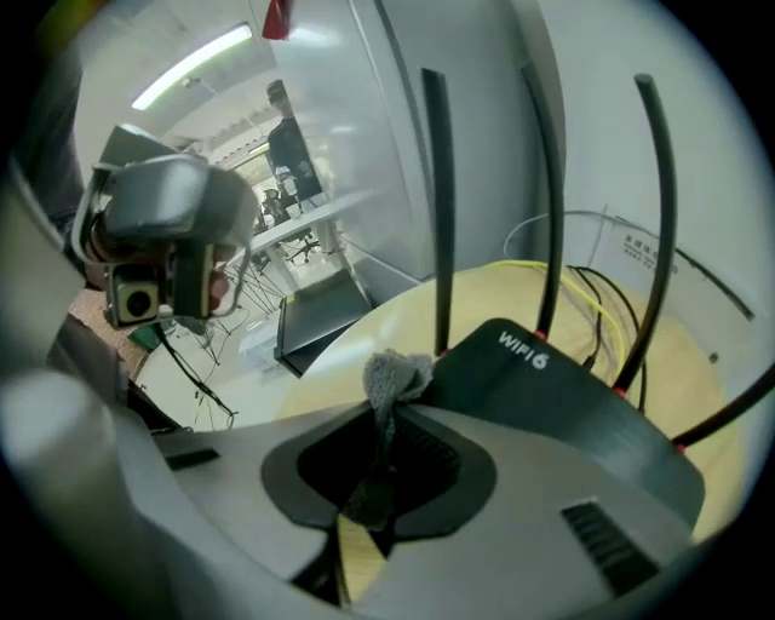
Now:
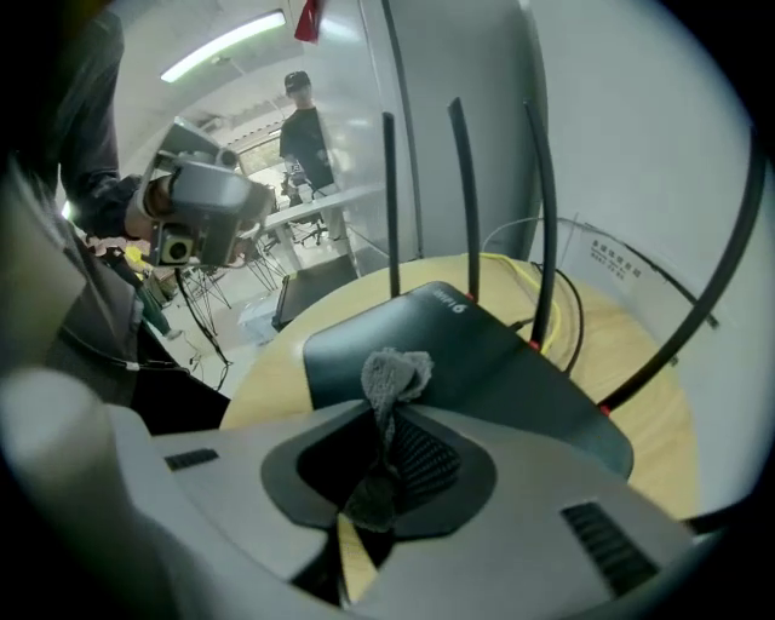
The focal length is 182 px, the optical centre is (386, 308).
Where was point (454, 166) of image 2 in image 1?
[467, 159]
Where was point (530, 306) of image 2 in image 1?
[589, 328]
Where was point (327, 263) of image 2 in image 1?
[325, 280]
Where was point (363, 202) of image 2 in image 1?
[355, 210]
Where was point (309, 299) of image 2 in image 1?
[312, 322]
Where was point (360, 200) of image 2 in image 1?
[352, 208]
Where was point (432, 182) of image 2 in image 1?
hidden
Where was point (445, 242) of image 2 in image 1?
[462, 249]
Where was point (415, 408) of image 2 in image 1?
on the gripper
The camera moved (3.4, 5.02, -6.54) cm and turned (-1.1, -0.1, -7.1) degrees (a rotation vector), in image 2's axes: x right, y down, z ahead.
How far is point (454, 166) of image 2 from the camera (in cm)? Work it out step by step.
Same point in image 1: (467, 159)
Lens distortion: too large to triangulate
Depth ≈ 32.1 cm
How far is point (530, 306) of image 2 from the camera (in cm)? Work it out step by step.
Same point in image 1: (589, 328)
Lens distortion: too large to triangulate
Depth ≈ 21.2 cm
